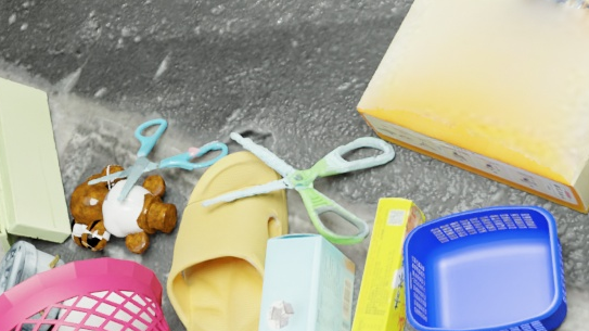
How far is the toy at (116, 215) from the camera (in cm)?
94.8
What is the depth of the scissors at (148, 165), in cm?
94.7
